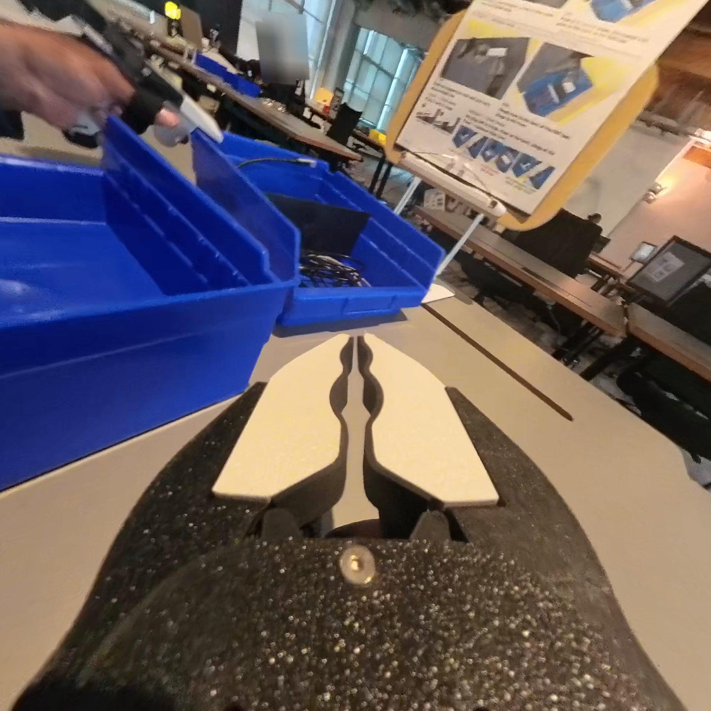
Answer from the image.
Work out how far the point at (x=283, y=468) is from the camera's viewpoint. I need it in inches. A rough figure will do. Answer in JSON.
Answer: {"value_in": 3}
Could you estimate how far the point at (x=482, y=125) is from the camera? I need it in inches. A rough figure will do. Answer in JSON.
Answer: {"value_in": 18}
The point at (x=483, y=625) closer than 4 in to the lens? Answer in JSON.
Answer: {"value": true}
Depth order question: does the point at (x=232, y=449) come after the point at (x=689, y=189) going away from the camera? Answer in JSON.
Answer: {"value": false}
